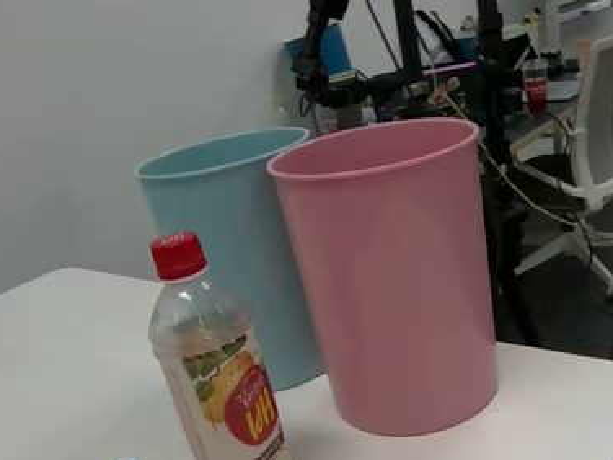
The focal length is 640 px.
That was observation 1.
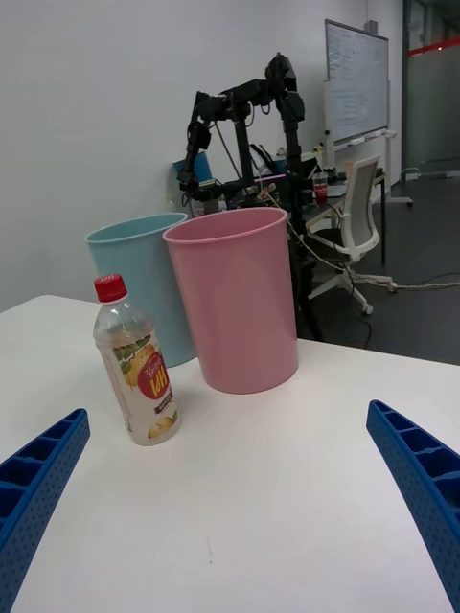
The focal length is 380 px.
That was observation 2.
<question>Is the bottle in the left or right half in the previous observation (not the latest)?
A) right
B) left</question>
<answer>B</answer>
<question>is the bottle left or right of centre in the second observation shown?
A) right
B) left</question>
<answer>B</answer>
